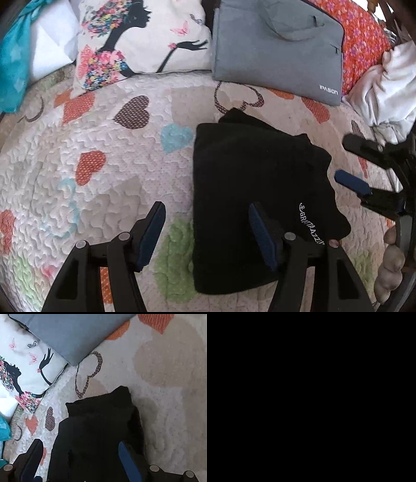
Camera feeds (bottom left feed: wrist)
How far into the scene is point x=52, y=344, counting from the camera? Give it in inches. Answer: 12.7
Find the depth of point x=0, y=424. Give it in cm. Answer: 59.0
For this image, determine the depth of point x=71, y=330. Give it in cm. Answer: 28.8
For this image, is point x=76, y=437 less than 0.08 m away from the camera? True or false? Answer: False.
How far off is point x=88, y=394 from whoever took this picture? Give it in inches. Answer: 10.8
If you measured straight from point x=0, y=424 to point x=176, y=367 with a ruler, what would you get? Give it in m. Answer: 0.840
